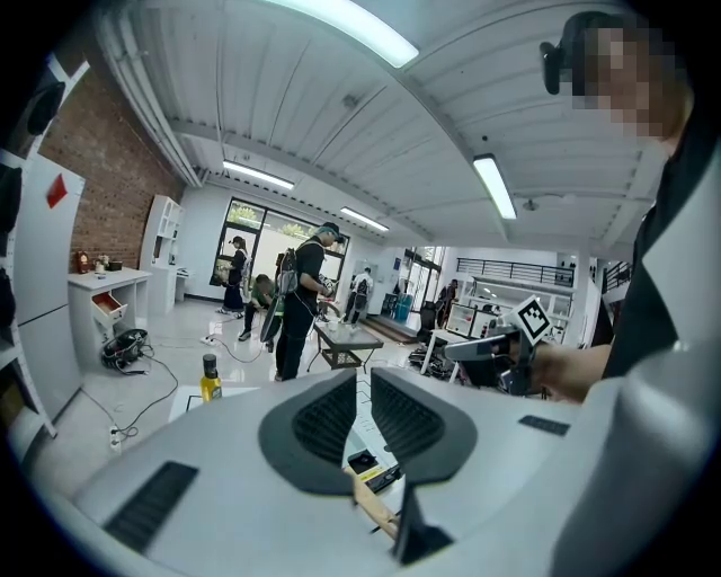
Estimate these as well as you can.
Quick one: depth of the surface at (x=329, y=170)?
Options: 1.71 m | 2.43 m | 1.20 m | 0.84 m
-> 2.43 m
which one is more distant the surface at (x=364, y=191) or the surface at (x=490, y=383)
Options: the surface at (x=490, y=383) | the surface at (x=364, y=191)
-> the surface at (x=364, y=191)
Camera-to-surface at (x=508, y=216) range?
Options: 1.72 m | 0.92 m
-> 1.72 m
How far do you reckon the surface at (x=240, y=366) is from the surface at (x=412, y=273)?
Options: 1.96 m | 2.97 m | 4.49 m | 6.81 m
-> 4.49 m
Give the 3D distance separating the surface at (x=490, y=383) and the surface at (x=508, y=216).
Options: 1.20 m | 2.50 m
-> 2.50 m
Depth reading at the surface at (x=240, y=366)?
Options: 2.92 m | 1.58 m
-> 1.58 m
